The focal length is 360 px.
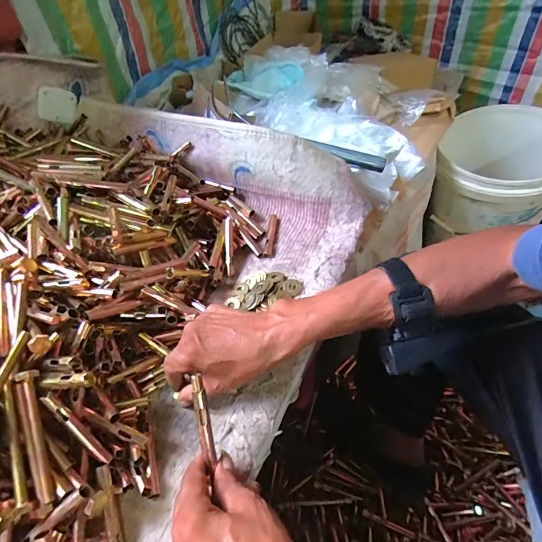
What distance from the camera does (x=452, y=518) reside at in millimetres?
688

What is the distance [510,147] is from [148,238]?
3.613 ft

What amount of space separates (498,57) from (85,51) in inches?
43.63

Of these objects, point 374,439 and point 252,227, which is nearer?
point 252,227

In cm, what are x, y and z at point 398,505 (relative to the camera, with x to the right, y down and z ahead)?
(25.0, 46.1, 70.5)

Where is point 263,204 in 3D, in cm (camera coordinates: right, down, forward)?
(-1.3, -11.0, 59.2)

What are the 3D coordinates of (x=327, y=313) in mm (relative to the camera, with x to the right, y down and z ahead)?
(53, 40, 334)

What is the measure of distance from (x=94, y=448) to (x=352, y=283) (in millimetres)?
282

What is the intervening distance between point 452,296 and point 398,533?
55.1 cm

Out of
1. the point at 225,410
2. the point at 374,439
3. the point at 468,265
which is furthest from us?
the point at 374,439

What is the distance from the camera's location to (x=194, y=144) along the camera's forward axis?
0.584 m

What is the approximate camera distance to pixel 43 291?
381 millimetres

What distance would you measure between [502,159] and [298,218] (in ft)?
2.883

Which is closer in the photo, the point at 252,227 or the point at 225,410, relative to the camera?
the point at 225,410

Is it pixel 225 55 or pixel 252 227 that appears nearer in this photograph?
pixel 252 227

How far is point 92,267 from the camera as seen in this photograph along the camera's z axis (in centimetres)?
41.8

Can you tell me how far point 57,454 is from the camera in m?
0.309

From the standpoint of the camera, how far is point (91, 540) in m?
0.305

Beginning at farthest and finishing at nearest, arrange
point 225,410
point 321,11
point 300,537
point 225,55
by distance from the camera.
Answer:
1. point 321,11
2. point 225,55
3. point 300,537
4. point 225,410

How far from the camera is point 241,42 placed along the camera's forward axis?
1.142 metres

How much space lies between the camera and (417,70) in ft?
3.162

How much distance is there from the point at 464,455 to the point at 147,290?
74.0 centimetres

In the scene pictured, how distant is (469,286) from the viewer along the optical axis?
12.67 inches
